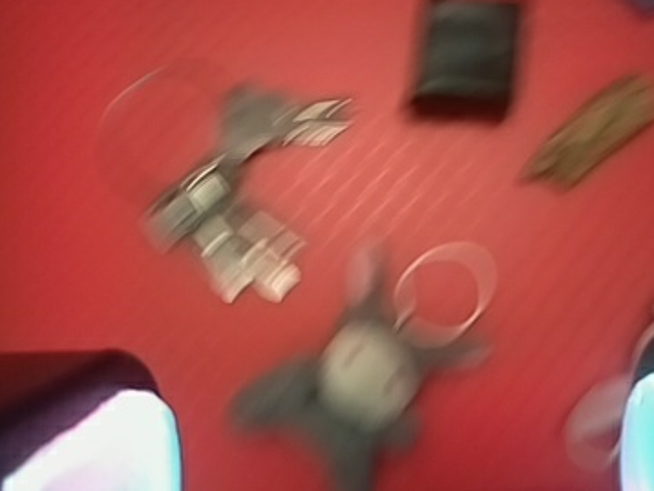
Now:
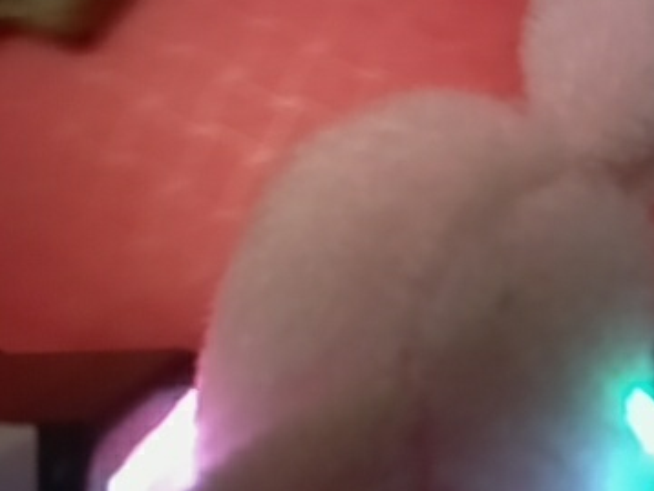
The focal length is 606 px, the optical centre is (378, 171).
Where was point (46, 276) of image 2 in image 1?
[541, 254]
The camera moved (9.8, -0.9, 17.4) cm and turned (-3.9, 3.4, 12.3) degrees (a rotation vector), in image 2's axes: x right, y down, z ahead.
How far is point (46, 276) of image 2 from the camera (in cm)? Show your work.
Match in image 1: (541, 254)
Lens distortion: too large to triangulate
Depth by eye ≈ 7.4 cm
